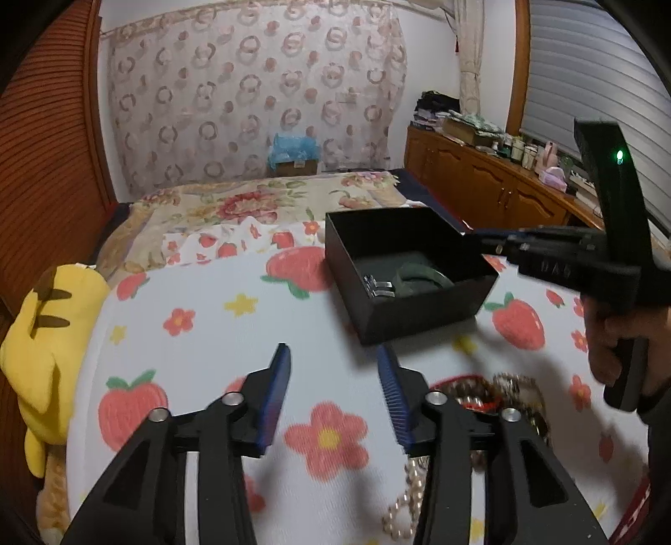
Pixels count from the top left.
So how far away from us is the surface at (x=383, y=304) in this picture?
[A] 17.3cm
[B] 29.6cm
A
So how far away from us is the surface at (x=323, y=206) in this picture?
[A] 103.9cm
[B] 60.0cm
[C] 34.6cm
A
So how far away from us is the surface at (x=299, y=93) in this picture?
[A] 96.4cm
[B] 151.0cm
B
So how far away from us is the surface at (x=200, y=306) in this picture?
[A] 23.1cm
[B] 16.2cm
A
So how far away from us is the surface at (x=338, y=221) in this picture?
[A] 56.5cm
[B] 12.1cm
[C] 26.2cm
C
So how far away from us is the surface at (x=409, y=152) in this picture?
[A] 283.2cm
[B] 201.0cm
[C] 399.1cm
B
